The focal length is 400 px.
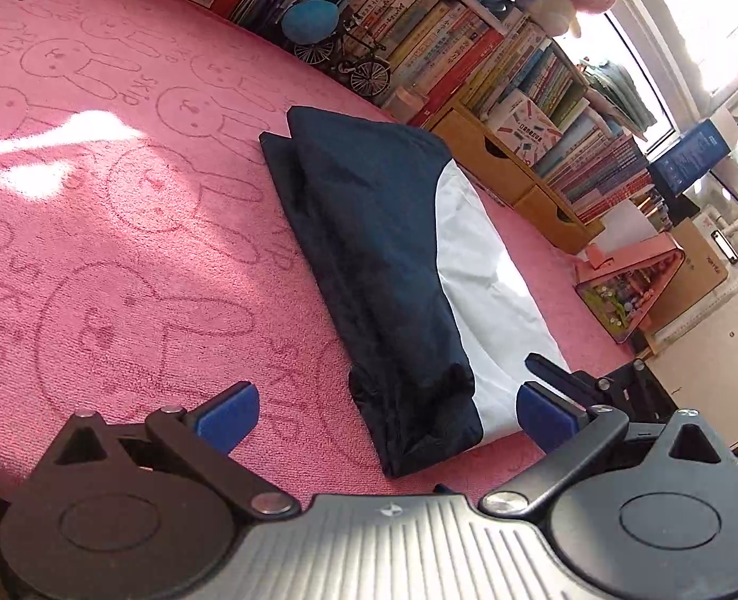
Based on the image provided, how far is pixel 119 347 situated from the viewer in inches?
5.55

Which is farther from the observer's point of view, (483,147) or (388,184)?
(483,147)

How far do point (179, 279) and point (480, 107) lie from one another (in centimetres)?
65.2

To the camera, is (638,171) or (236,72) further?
(638,171)

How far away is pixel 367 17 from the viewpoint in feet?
1.612

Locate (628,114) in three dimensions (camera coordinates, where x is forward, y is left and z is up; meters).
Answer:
(0.653, -0.553, 0.397)

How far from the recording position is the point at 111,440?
0.072 meters

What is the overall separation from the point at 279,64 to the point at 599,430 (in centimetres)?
51.7

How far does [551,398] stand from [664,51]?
102.1 centimetres

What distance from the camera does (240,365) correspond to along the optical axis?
17.7cm

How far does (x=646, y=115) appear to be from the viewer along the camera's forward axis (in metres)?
0.665

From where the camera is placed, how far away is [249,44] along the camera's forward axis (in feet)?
1.378

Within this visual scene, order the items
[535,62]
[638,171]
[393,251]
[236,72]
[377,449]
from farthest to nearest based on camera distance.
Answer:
[638,171]
[535,62]
[236,72]
[393,251]
[377,449]

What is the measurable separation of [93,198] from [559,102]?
30.67 inches

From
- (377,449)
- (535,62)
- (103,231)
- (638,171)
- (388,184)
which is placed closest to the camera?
(103,231)

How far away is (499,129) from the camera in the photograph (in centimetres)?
62.1

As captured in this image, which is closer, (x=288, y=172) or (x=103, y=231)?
(x=103, y=231)

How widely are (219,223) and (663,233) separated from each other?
0.853 metres

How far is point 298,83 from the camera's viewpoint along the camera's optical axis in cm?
43.5

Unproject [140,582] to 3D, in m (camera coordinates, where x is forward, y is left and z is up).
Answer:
(0.037, 0.032, -0.038)

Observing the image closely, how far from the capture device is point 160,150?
0.714ft

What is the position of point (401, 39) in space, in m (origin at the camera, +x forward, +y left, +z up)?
(0.537, -0.047, 0.413)

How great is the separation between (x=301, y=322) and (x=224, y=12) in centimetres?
46.8
